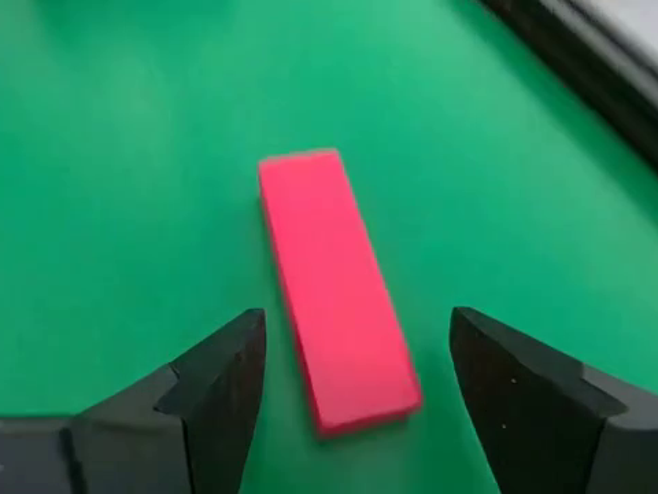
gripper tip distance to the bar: 0.5 inches.
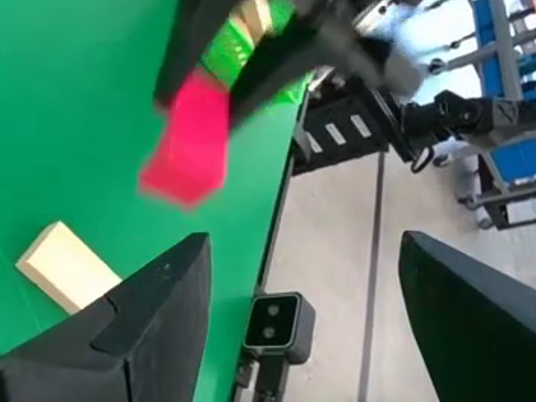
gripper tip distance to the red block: 4.5 inches.
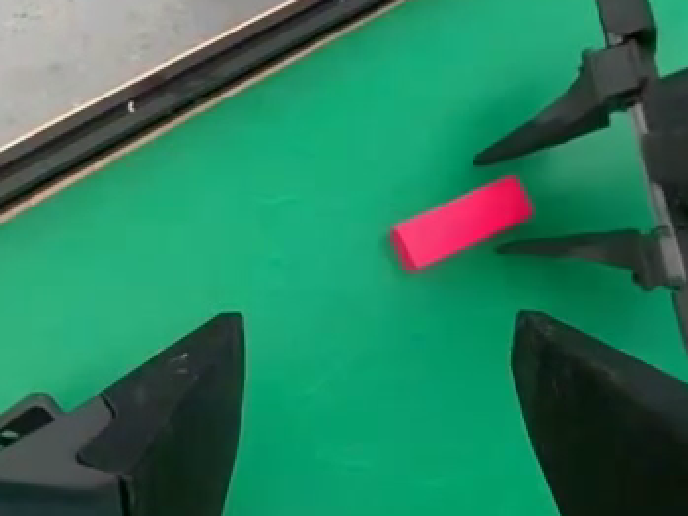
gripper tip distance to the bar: 9.1 inches.
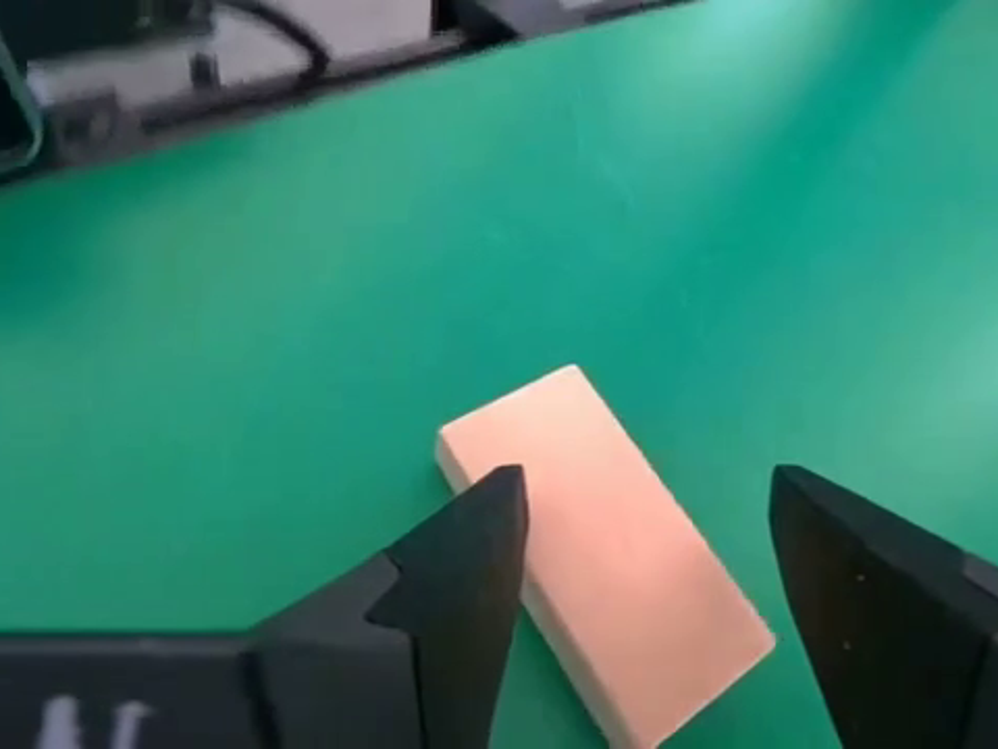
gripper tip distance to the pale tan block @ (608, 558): 0.5 inches.
